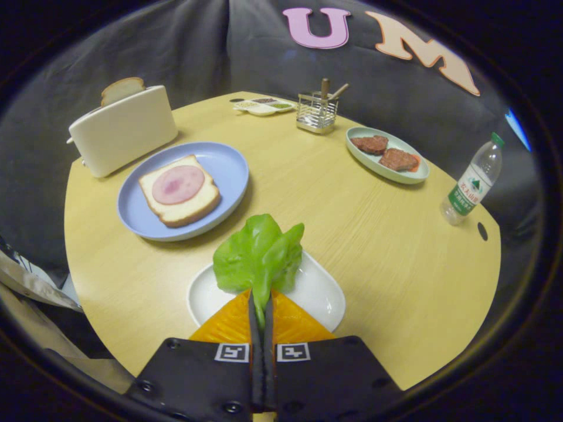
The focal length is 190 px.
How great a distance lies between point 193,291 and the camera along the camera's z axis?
0.169 m

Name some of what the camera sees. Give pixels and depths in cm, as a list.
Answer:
- blue plate (227, 167): 29.5 cm
- white tray (317, 290): 18.7 cm

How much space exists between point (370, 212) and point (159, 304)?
322mm

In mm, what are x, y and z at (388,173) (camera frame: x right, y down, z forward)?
(196, -80, 307)

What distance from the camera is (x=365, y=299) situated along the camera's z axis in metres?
0.192

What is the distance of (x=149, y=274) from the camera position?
182 mm

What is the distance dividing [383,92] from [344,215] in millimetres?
516

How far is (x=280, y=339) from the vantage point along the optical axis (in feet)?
0.246

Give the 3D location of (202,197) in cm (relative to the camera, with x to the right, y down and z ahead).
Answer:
(-10.3, -2.1, 23.6)

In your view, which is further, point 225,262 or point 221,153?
point 221,153

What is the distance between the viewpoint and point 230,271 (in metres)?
0.156

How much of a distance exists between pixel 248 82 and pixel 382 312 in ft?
3.352

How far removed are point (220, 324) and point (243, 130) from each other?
0.456 meters

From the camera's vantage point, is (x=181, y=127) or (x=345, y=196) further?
(x=181, y=127)

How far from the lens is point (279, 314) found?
0.102 m

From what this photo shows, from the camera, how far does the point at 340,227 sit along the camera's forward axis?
25.8 centimetres

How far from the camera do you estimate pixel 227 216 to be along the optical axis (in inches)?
9.91

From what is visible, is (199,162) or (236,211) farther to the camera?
(199,162)
